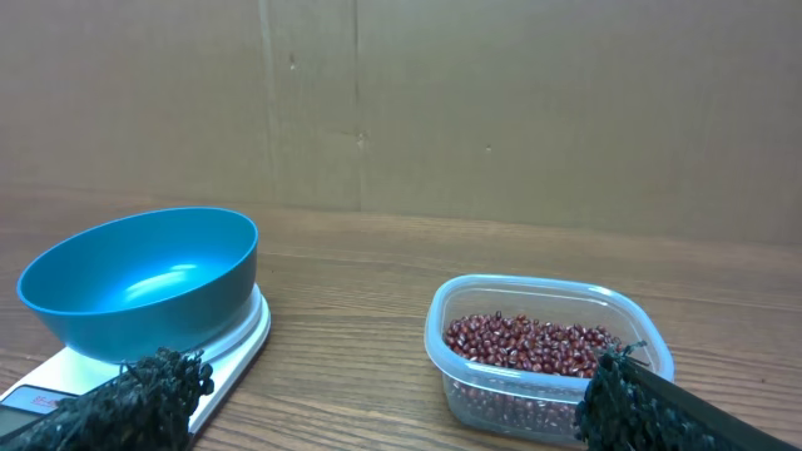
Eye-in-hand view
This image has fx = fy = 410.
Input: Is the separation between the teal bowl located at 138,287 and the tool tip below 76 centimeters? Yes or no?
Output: Yes
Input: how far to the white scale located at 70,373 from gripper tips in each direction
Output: Left: 25.4 centimeters, down: 16.4 centimeters, forward: 16.2 centimeters
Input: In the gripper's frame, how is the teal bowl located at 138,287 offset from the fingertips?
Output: Left: 24.4 centimeters, down: 14.1 centimeters, forward: 24.6 centimeters
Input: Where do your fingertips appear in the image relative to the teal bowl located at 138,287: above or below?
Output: Below
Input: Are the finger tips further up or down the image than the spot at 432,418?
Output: Up
